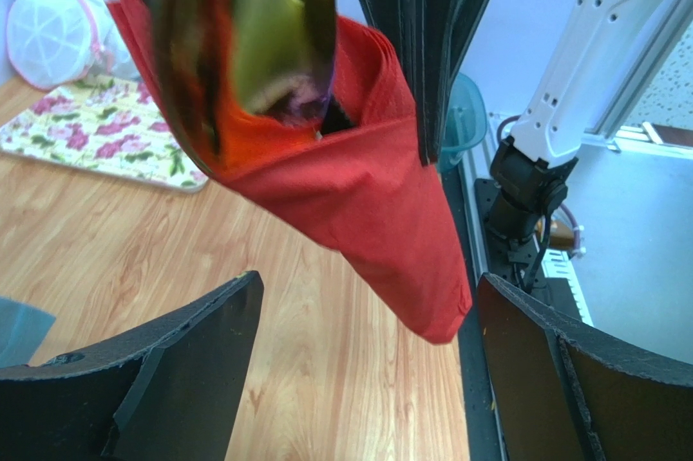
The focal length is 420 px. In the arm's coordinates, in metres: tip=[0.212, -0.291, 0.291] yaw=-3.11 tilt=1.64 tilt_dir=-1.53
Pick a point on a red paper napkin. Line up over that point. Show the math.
Red paper napkin: pixel (379, 210)
Going straight down, the gripper lands at: (369, 286)
Error right in the image: about -0.001 m
Error up in the image: about -0.005 m (measured parallel to the ground, though from here the point appears above the landing spot)
Image right, in the arm's axes = (cos(yaw), sin(yaw)) = (cos(-3.11), sin(-3.11)) = (-1.000, -0.032)
Image up, in the arm's axes = (-sin(yaw), cos(yaw)) = (0.032, -1.000)
Move = error right * image right + error up * image up = -0.001 * (-1.000, -0.032) + (-0.005) * (0.032, -1.000) = (0.001, 0.005) m
Goal = tip + move = (0.212, -0.291) + (0.001, 0.005) = (0.213, -0.286) m
Length of the move = sqrt(0.001^2 + 0.005^2) = 0.005 m
Lined up before the move (within 0.02 m)? 0.005 < 0.02, so yes
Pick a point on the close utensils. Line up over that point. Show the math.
Close utensils: pixel (272, 46)
Going straight down, the gripper lands at: (369, 286)
Error right in the image: about -0.025 m
Error up in the image: about -0.011 m (measured parallel to the ground, though from here the point appears above the landing spot)
Image right, in the arm's axes = (cos(yaw), sin(yaw)) = (cos(-3.11), sin(-3.11)) = (-1.000, -0.032)
Image up, in the arm's axes = (-sin(yaw), cos(yaw)) = (0.032, -1.000)
Move = error right * image right + error up * image up = -0.025 * (-1.000, -0.032) + (-0.011) * (0.032, -1.000) = (0.025, 0.012) m
Goal = tip + move = (0.212, -0.291) + (0.025, 0.012) = (0.237, -0.279) m
Length of the move = sqrt(0.025^2 + 0.012^2) = 0.028 m
Lined up before the move (within 0.02 m)? 0.028 >= 0.02, so no
